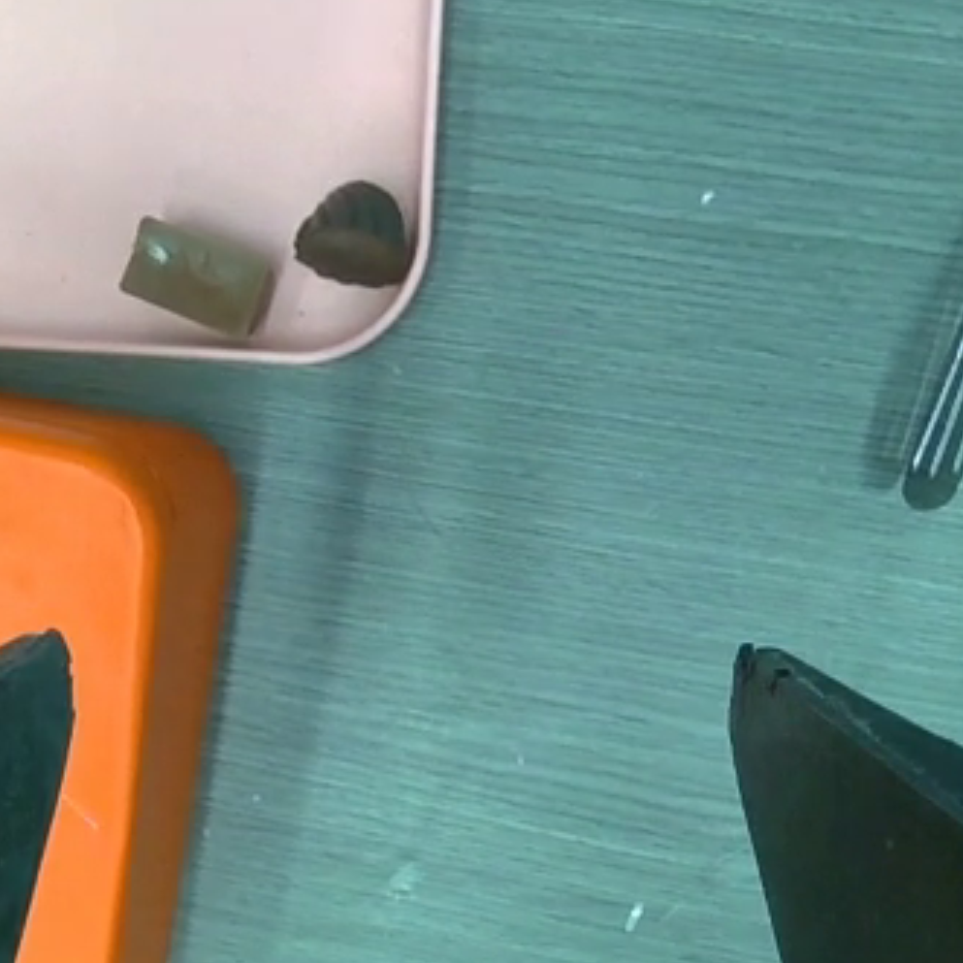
the pink tray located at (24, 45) left/right of gripper	Left
camera-to-pink tray distance	12.0 inches
